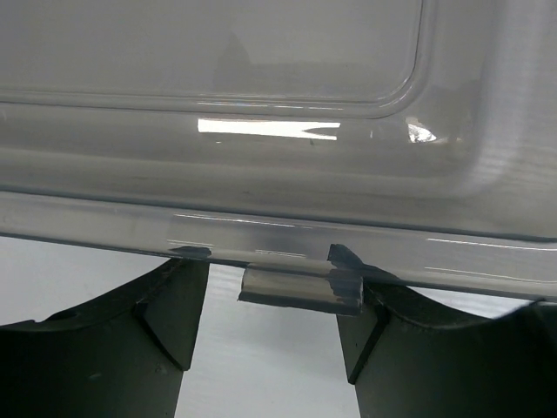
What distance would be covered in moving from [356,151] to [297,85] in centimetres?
4.7

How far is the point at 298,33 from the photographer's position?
180 mm

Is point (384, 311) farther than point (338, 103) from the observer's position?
No

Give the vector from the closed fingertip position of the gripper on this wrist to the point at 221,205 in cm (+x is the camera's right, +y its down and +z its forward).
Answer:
(-2.8, -2.1, 4.7)

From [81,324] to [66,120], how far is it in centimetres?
19.1

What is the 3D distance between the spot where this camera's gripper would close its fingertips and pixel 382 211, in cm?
7.0

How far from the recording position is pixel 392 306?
8.0 centimetres

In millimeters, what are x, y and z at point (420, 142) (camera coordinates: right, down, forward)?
(72, -37, 175)

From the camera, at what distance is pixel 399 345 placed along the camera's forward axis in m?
0.066

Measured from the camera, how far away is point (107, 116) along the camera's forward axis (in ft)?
0.672

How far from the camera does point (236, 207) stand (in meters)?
0.195

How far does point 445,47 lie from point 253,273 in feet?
0.484

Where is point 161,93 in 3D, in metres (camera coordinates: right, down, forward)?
(-0.070, -0.070, 0.197)

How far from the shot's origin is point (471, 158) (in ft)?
0.561

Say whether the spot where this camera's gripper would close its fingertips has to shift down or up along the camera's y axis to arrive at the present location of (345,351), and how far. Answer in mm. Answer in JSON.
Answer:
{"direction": "down", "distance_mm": 32}

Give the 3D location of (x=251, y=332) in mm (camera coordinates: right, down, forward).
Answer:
(-18, 70, 202)

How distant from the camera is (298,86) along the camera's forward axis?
183mm

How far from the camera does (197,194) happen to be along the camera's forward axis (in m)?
0.199

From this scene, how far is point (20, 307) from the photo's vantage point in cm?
23.1

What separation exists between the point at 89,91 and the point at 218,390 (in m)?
0.200

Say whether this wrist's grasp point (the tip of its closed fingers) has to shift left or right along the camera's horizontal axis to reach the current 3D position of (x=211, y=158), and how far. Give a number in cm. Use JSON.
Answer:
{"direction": "left", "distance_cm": 3.4}

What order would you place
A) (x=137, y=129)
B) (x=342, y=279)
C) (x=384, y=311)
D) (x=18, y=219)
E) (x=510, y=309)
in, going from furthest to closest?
(x=137, y=129) > (x=510, y=309) > (x=18, y=219) > (x=342, y=279) > (x=384, y=311)

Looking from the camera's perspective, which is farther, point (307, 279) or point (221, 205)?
point (221, 205)

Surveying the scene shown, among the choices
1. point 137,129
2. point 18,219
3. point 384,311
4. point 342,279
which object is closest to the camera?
point 384,311

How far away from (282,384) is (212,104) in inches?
6.63

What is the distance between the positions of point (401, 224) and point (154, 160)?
0.146 metres

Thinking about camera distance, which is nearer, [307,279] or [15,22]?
[307,279]
